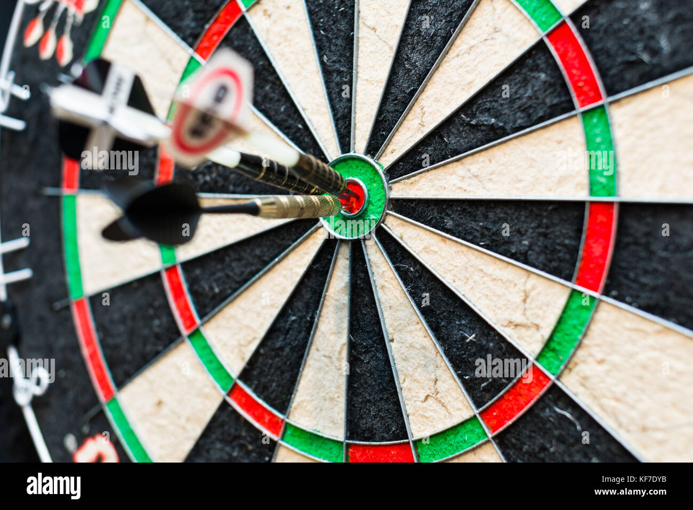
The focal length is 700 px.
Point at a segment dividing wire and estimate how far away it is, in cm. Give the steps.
Location: (517, 348)
Opposite edges: (383, 225), (640, 460)
Apparent size = √((640 - 383)² + (460 - 225)²) = 348 px
True size ≈ 12.7 cm
Distance = focal length × true size / apparent size = 700 × 12.7 / 348 = 25.5 cm
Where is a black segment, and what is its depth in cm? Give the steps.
Location: (369, 364)
Opposite edges: (355, 242), (378, 440)
Apparent size = √((378 - 355)² + (440 - 242)²) = 199 px
True size ≈ 8.2 cm
Distance = focal length × true size / apparent size = 700 × 8.2 / 199 = 28.8 cm
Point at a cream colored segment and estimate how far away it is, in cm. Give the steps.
Location: (417, 357)
Opposite edges: (369, 241), (445, 428)
Apparent size = √((445 - 369)² + (428 - 241)²) = 202 px
True size ≈ 8.0 cm
Distance = focal length × true size / apparent size = 700 × 8.0 / 202 = 27.7 cm
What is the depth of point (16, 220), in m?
0.375
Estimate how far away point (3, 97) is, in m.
0.375
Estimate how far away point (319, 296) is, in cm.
29.7
